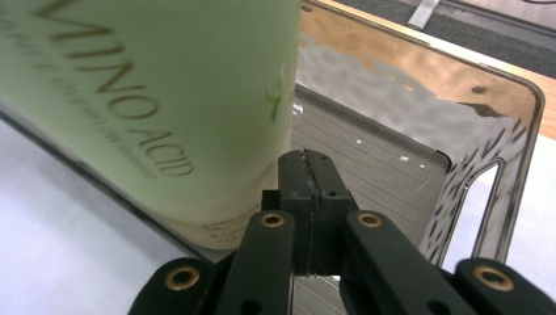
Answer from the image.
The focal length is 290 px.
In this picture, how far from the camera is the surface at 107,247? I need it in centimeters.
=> About 17.7 cm from the camera.
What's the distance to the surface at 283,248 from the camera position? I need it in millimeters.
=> Depth: 62 mm.
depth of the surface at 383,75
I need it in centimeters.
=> It's roughly 18.3 cm from the lens.
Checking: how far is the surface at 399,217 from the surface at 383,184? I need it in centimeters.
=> About 2.4 cm.
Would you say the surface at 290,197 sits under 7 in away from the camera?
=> yes
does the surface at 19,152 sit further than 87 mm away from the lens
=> yes
